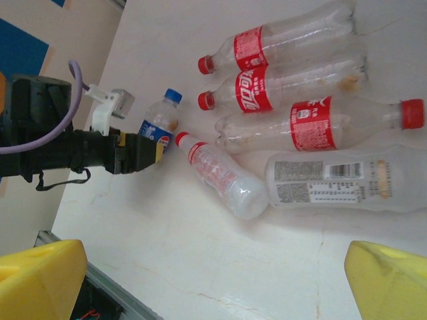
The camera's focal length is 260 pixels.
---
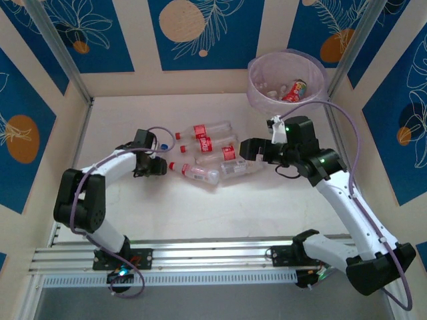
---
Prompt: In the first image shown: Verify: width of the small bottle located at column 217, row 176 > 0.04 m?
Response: Yes

